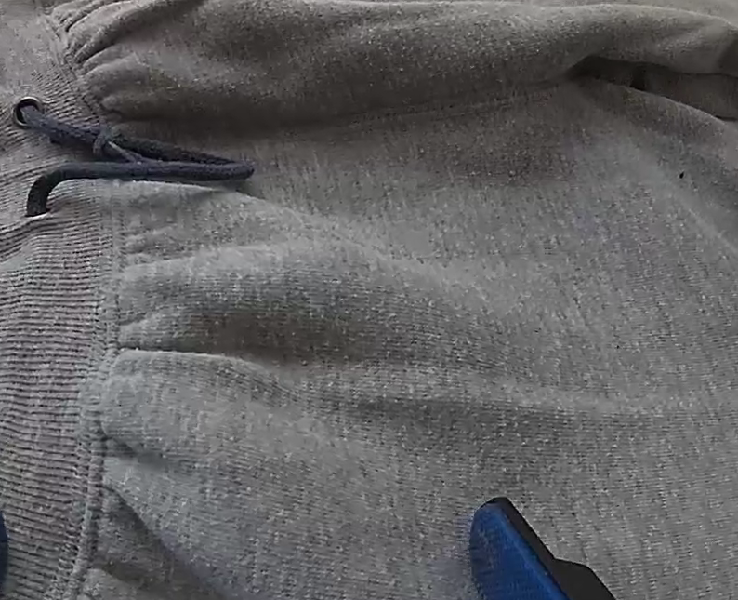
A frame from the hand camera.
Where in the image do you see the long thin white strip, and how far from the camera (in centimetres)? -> I'd need a view that shows the long thin white strip, and this one doesn't.
What is the depth value of pixel 61,336 (centimetres)? Tell me briefly. -> 11.7 cm or so.
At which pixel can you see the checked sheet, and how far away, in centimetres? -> This image doesn't seem to have a checked sheet in it.
